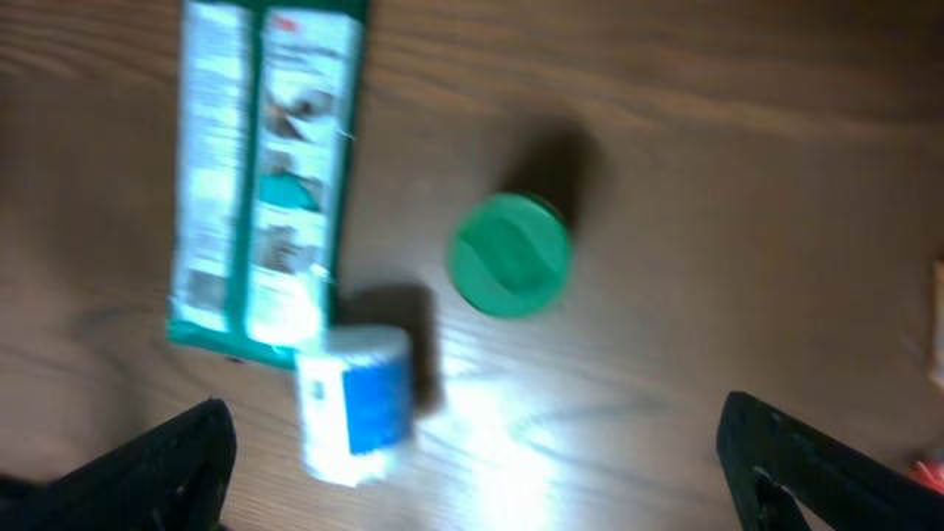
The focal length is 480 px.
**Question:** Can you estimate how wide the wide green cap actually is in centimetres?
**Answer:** 6.3

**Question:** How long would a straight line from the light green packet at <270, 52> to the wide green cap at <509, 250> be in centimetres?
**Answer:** 22.5

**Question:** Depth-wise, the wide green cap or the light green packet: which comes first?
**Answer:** wide green cap

